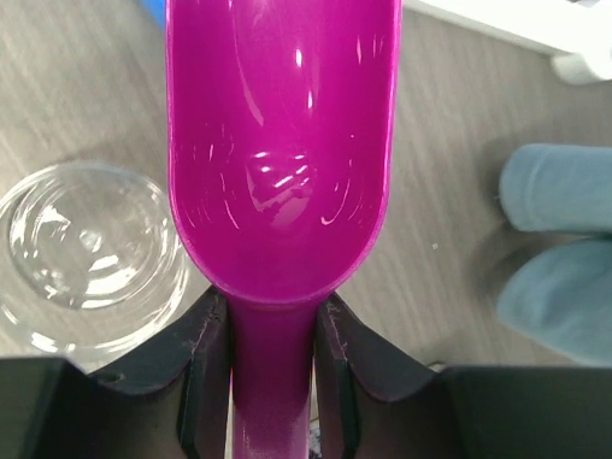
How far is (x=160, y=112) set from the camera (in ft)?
0.802

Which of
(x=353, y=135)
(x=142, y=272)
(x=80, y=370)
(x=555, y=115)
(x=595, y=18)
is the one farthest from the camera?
(x=555, y=115)

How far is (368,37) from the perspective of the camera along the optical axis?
0.113m

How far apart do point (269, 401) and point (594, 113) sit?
0.383 m

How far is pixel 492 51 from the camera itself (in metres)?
0.332

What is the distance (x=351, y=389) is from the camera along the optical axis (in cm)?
7.0

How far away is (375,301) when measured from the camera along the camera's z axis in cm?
32.8

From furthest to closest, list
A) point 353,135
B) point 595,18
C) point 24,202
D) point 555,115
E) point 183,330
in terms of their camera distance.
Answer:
point 555,115
point 595,18
point 24,202
point 353,135
point 183,330

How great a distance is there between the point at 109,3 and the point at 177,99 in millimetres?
152

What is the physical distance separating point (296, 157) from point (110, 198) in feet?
0.511

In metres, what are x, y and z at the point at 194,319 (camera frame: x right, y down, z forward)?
(-0.025, 0.021, 0.106)

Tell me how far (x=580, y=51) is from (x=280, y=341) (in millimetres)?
329

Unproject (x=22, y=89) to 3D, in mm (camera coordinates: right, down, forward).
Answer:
(-134, -66, 216)

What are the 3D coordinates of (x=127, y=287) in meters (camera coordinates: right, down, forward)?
(-0.098, 0.032, 0.253)

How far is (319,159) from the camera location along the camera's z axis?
12.2cm

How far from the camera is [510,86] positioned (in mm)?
345

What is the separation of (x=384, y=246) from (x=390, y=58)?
0.713 ft

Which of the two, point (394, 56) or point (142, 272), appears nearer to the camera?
point (394, 56)

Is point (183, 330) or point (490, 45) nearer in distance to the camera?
point (183, 330)

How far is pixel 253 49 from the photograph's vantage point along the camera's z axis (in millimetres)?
111

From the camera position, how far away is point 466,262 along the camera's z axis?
35.8 cm

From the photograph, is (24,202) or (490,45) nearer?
(24,202)

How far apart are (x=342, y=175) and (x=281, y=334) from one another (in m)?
0.044
